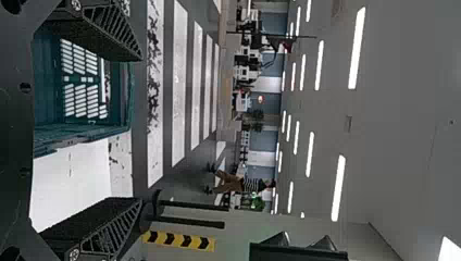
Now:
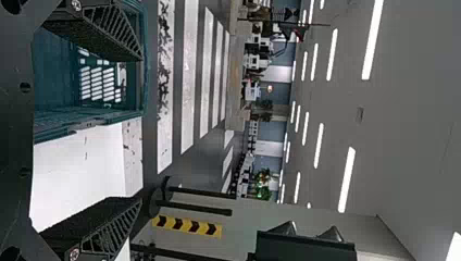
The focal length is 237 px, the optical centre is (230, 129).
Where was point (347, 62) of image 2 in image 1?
[334, 72]
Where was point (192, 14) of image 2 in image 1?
[182, 27]
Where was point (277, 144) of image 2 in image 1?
[269, 153]
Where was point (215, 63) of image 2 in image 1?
[206, 75]
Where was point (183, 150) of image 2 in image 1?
[174, 163]
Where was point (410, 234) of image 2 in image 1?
[402, 240]
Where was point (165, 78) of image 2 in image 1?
[155, 91]
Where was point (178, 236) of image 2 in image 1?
[170, 252]
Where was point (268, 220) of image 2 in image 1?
[260, 231]
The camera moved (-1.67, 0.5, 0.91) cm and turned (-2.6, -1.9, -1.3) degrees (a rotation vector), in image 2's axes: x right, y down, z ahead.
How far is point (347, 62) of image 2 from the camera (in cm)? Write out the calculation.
Same point in image 1: (334, 72)
Lens distortion: small
With the camera's turn undone = (334, 72) rotated by (2.6, 1.9, 1.3) degrees = (346, 62)
Shift in x = 346 - 347 = -1 px, too small to triangulate
Estimated depth ≈ 483.8 cm
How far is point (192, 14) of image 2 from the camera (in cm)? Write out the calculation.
Same point in image 1: (182, 27)
Lens distortion: small
With the camera's turn undone = (182, 27) rotated by (2.6, 1.9, 1.3) degrees = (192, 14)
Shift in x = 192 - 192 = 0 px, too small to triangulate
Estimated depth ≈ 327.5 cm
